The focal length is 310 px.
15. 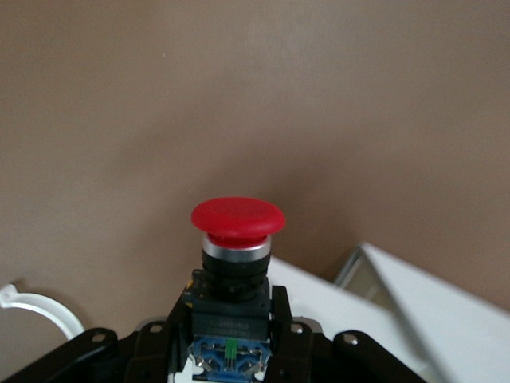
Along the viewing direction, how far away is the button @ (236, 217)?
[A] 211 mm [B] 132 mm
B
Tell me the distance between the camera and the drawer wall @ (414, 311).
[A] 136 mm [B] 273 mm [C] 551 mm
B
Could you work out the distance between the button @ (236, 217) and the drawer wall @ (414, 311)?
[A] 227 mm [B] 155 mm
A
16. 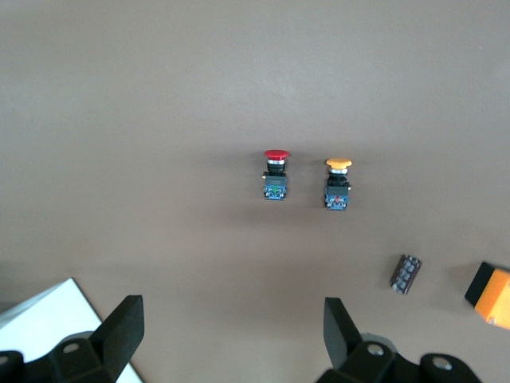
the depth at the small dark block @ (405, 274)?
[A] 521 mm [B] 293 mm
A
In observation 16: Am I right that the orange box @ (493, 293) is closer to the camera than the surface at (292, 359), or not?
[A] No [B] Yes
B
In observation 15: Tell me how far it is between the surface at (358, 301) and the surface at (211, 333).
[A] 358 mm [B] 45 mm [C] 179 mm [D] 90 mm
C
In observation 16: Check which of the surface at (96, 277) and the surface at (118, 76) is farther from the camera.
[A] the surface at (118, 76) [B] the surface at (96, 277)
B
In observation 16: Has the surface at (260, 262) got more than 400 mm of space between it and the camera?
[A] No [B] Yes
B
